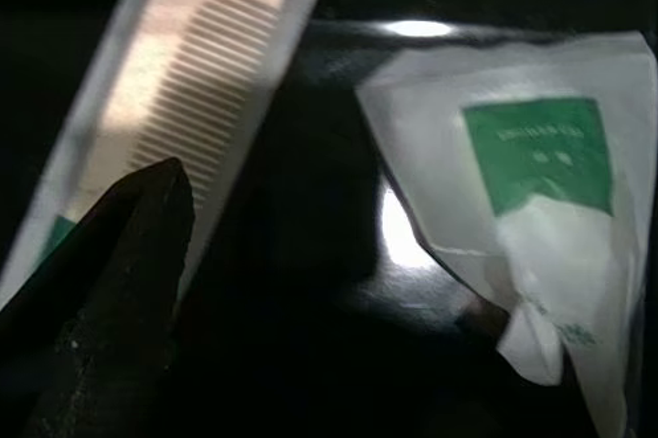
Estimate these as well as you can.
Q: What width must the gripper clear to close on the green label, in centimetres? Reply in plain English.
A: Around 2.1 cm across.
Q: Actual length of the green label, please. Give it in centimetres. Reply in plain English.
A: I'd say 2.9 cm.
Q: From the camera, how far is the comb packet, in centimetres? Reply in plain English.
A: The camera is 19.2 cm from the comb packet.
